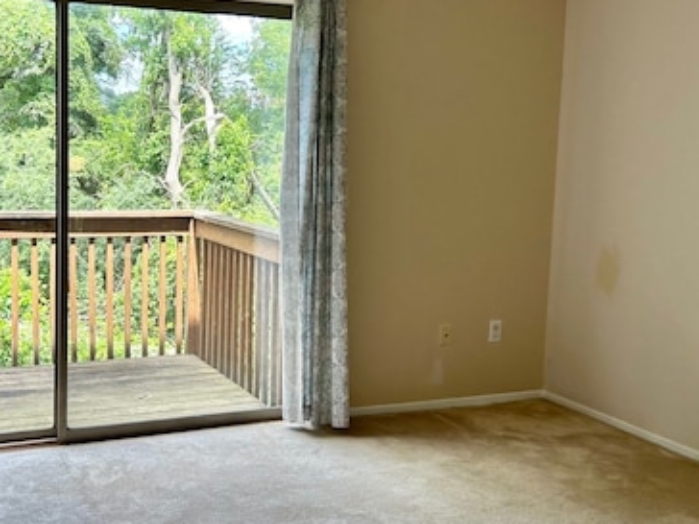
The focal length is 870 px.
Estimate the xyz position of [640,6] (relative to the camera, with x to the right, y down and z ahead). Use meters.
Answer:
(1.33, -1.18, 4.11)

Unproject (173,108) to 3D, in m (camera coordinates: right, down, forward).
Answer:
(-0.77, -0.68, 3.74)

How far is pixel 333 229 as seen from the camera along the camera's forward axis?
3.91m

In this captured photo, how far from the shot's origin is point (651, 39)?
4060 mm

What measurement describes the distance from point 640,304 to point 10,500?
9.47ft

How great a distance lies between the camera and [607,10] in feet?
14.1

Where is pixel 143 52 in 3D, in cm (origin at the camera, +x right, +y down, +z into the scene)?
(-89, -91, 366)

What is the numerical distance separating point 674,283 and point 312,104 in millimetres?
1791

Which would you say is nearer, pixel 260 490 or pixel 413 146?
pixel 260 490

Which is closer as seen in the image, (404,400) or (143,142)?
(143,142)

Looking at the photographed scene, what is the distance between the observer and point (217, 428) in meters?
3.96

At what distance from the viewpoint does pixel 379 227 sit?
13.8 feet

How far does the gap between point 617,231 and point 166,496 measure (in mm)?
2469

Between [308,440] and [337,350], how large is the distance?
0.43 meters

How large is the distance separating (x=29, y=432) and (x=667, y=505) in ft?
8.48

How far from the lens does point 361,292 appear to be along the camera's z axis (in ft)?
13.8

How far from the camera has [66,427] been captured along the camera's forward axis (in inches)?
145

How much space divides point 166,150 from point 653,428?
8.38 feet

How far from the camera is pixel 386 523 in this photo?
10.1 feet

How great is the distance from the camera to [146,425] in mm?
3842
